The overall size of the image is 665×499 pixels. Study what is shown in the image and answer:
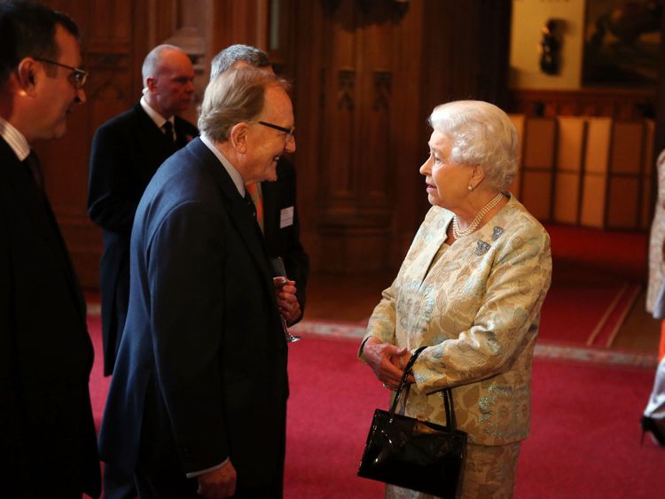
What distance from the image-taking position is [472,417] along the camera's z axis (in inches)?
99.2

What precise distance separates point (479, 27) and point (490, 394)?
8.73 metres

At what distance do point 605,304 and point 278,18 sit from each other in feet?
12.4

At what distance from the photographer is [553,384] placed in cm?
552

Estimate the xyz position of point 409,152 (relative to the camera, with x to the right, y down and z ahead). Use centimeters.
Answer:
(75, -96, 889)

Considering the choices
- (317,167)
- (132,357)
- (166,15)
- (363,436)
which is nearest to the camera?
(132,357)

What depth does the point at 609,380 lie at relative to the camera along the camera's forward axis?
222 inches

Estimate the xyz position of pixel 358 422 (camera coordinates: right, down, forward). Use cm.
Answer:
(14, 91, 475)

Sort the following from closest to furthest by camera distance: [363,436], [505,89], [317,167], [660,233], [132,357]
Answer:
[132,357] → [363,436] → [660,233] → [317,167] → [505,89]

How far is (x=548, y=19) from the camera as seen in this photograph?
1510cm

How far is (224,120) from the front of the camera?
226 cm

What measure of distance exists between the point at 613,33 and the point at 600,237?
4.66 m

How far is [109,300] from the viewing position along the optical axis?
150 inches

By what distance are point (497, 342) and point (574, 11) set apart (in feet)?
45.0

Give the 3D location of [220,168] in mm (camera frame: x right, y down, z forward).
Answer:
(-279, -201, 2254)

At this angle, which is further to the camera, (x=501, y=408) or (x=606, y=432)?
(x=606, y=432)

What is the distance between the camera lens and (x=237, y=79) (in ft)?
7.41

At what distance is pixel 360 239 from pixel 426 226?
19.8 ft

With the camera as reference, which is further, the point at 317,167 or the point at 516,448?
the point at 317,167

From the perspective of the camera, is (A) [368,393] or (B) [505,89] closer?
(A) [368,393]

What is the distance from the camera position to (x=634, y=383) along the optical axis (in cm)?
559

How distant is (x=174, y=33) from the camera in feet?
23.3

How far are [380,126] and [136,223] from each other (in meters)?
6.67
